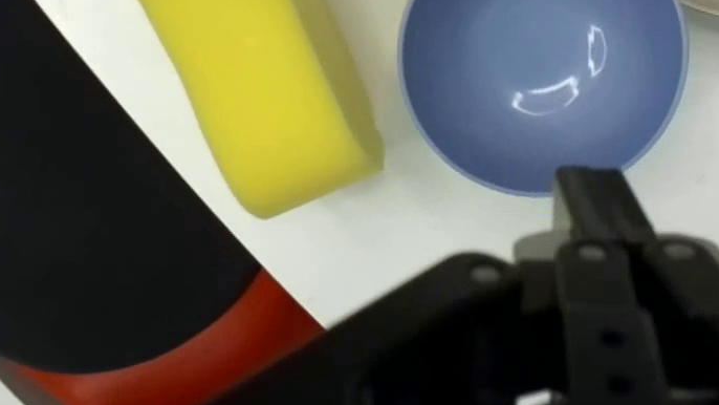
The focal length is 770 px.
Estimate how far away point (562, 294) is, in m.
0.12
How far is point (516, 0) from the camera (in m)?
0.46
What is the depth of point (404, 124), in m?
0.50
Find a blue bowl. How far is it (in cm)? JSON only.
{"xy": [543, 26], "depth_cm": 46.1}
